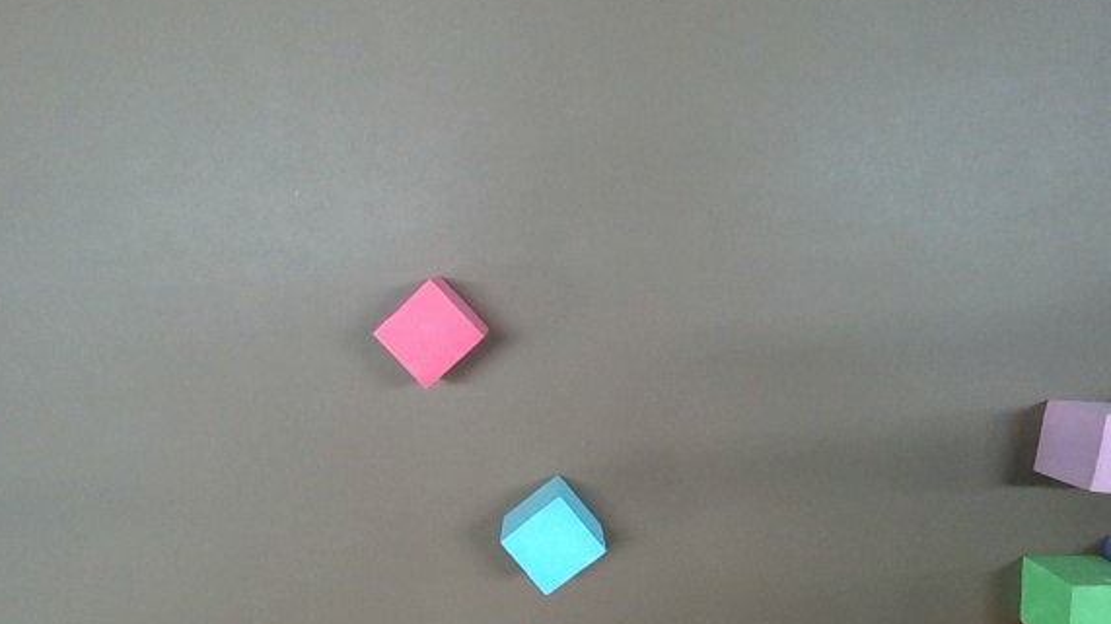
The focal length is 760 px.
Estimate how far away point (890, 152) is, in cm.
57.8
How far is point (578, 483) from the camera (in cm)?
64.3
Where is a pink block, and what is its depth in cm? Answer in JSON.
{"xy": [434, 329], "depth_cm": 56.6}
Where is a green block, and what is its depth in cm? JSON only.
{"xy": [1065, 589], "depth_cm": 58.5}
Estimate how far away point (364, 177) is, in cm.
60.4
